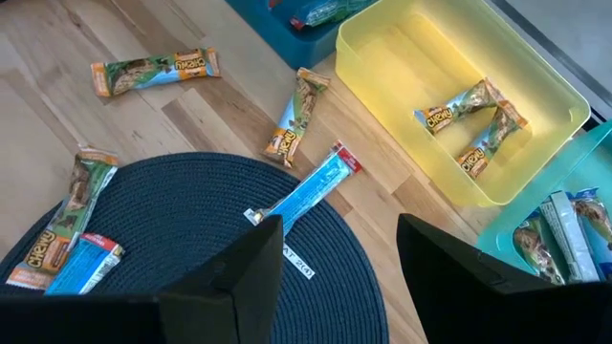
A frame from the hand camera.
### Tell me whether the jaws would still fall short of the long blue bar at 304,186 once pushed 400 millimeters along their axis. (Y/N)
N

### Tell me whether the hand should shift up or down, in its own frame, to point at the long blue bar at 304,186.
down

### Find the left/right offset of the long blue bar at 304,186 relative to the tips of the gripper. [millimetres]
17 millimeters to the left

